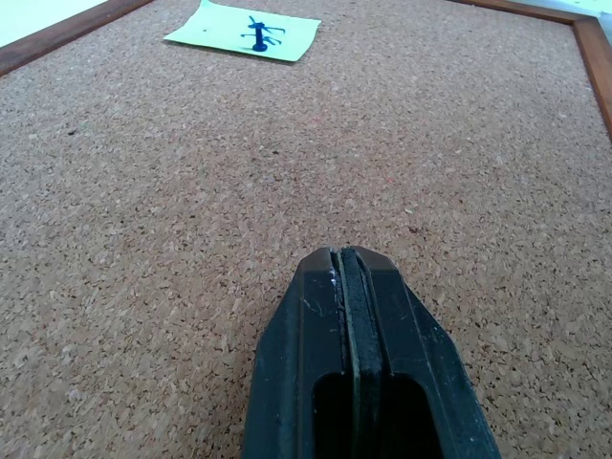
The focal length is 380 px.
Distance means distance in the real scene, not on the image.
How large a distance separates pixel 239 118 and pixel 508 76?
150 millimetres

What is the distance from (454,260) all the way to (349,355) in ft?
0.22

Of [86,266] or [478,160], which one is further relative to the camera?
[478,160]

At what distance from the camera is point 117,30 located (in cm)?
20.5

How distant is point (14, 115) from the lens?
14.8 cm

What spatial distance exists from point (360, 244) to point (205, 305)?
50 mm

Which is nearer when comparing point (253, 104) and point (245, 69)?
point (253, 104)

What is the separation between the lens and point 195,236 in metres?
0.12

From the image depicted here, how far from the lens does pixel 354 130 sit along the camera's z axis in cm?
15.7

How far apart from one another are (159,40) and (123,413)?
0.19m

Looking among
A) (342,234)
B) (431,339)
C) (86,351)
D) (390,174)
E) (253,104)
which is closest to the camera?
(431,339)

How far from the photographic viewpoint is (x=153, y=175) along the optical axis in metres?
0.13

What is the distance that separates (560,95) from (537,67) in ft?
0.10

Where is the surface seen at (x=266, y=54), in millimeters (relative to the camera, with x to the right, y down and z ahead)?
(-21, -94, 197)

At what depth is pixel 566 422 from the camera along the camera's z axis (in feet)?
0.28

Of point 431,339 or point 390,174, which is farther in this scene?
point 390,174

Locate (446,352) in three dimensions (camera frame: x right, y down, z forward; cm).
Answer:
(2.4, 2.1, 6.5)

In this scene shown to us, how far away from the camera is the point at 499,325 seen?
10.2cm

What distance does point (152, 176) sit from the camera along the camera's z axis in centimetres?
13.0

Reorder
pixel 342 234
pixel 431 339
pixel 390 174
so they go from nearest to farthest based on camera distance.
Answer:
pixel 431 339
pixel 342 234
pixel 390 174

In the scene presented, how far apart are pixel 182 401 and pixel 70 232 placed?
6.4cm

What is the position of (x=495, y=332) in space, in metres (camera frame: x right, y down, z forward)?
(0.051, 0.027, 0.100)

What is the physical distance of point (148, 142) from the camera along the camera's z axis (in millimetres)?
143
